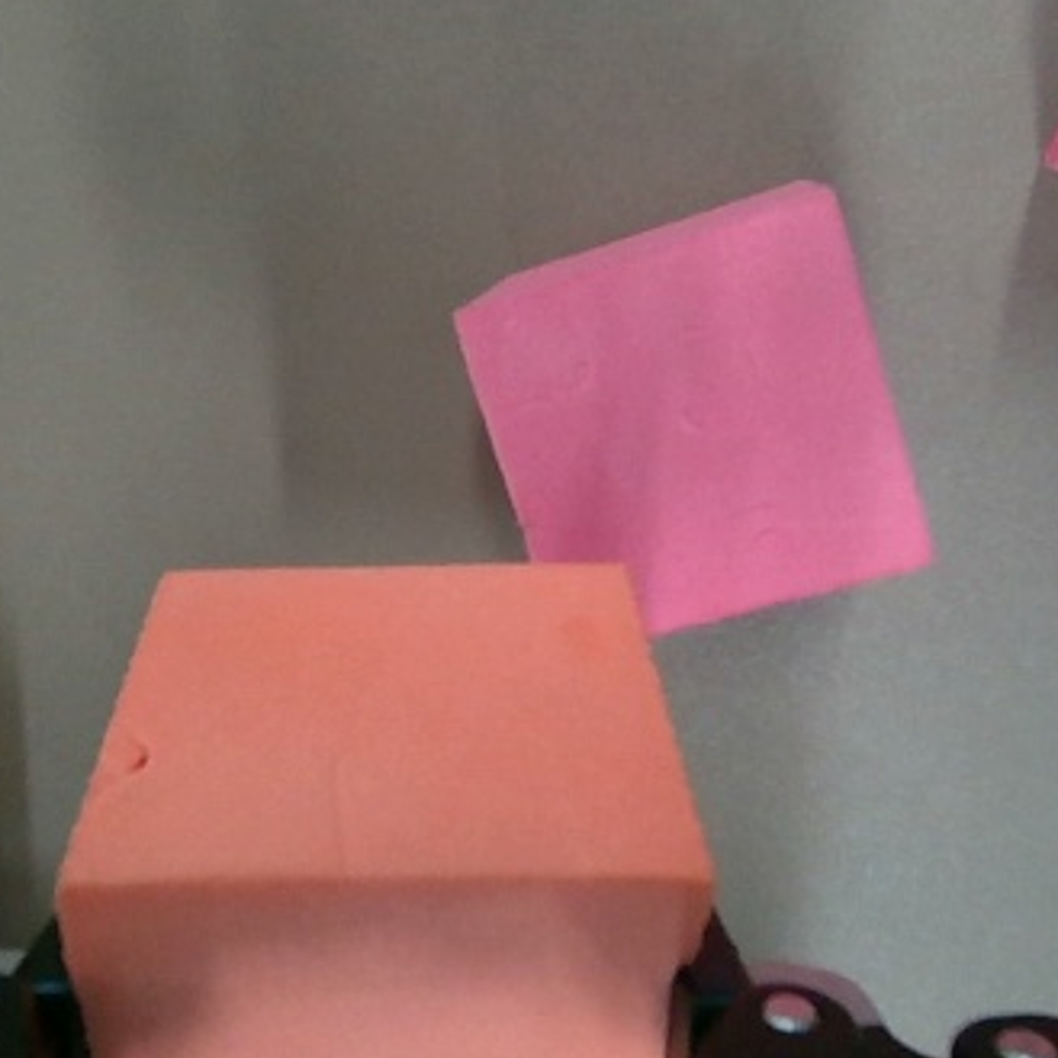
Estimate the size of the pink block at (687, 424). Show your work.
True span: about 5.9 cm
Endpoints: (506, 476), (880, 369)
Span in pixels = sqrt((880 - 506)^2 + (476 - 369)^2) = 389 px
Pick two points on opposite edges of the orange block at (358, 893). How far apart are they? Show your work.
True span: about 6.0 cm
Endpoints: (59, 893), (709, 893)
Span in pixels = 709 - 59 = 650 px
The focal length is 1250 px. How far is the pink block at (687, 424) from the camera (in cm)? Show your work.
Depth = focal length * true span / span in pixels = 1250 * 5.9 / 389 = 19.0 cm
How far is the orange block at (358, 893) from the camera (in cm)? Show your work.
Depth = focal length * true span / span in pixels = 1250 * 6.0 / 650 = 11.5 cm
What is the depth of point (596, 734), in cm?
13.2
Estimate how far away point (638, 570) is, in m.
0.197
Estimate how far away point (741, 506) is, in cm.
19.2
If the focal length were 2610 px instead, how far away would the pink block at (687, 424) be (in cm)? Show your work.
Depth = focal length * true span / span in pixels = 2610 * 5.9 / 389 = 39.6 cm
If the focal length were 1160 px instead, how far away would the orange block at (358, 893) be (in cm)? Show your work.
Depth = focal length * true span / span in pixels = 1160 * 6.0 / 650 = 10.7 cm
